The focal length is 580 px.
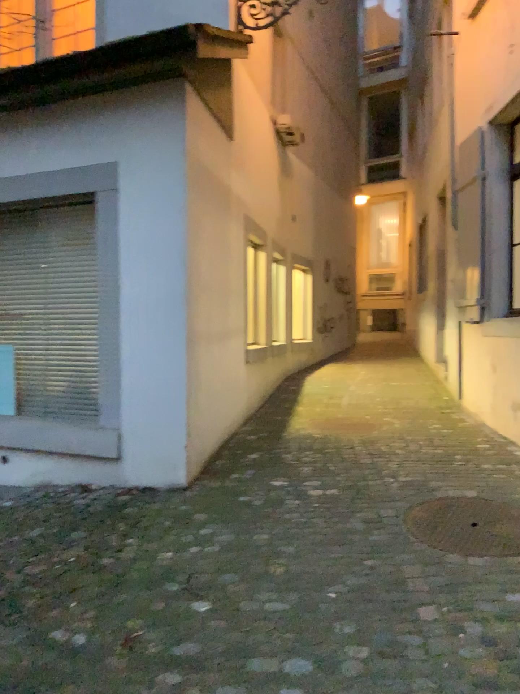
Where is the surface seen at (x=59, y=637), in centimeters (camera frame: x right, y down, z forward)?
(-80, 119, 231)

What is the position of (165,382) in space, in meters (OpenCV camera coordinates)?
(-0.63, 0.29, 3.87)

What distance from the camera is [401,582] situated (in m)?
2.58

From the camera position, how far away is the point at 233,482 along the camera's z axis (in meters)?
3.93

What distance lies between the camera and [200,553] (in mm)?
2934

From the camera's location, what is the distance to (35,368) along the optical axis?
4602 mm

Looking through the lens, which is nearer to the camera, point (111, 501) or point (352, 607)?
point (352, 607)

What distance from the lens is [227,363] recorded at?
15.6 feet

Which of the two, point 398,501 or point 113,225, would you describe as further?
point 113,225

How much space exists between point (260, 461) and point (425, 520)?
1495 millimetres

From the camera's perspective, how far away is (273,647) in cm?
218

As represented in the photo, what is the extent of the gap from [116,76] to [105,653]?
340cm

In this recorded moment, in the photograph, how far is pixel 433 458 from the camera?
4.22 meters

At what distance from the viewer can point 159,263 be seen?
3.89 metres

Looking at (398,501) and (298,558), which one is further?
(398,501)

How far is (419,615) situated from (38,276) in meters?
3.65

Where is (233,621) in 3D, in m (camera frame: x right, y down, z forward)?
(-0.11, 1.15, 2.36)

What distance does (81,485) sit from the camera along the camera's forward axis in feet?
13.6

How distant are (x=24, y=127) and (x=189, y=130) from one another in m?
1.23

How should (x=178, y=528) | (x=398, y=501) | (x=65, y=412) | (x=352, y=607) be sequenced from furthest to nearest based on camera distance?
(x=65, y=412) → (x=398, y=501) → (x=178, y=528) → (x=352, y=607)

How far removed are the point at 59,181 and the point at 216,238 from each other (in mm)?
1230

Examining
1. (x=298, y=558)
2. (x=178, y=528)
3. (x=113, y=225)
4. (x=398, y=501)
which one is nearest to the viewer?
(x=298, y=558)

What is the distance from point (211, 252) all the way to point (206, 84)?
51.2 inches
